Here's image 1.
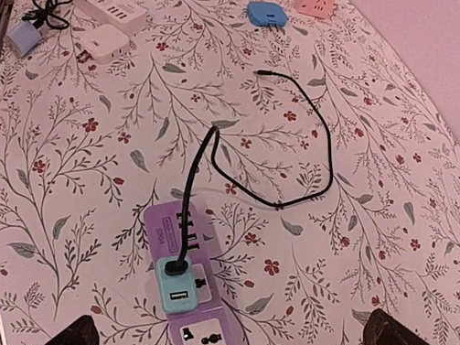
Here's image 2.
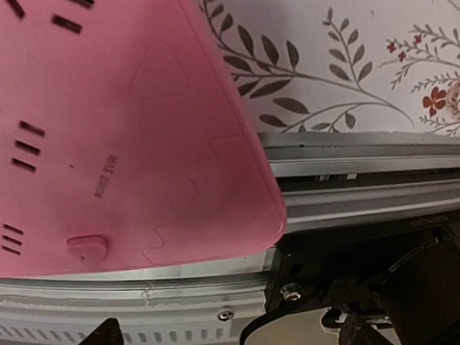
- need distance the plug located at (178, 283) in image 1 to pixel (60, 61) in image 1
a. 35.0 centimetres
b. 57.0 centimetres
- a
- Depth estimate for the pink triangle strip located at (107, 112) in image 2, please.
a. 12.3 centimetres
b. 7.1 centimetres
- b
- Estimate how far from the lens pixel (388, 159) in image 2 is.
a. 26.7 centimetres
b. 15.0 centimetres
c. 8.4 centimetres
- b
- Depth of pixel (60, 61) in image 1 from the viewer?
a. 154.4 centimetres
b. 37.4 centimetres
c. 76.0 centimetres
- b
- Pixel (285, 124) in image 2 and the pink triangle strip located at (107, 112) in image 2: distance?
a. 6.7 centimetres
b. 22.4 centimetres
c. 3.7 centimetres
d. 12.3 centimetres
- a
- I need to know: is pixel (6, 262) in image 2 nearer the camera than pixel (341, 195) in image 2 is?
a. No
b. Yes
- b
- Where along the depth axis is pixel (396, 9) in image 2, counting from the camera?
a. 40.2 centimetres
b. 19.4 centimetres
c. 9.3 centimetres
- c
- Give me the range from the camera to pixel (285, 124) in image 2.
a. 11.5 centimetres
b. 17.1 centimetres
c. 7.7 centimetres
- a
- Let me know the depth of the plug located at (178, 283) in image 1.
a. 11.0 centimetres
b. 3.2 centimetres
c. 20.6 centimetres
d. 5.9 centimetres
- c
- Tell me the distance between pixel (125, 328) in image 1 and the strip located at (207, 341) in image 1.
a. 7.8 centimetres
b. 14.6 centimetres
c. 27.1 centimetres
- a
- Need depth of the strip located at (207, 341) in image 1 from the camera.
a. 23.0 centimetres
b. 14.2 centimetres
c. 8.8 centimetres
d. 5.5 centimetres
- a
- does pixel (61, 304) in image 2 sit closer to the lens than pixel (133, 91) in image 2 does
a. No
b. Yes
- a
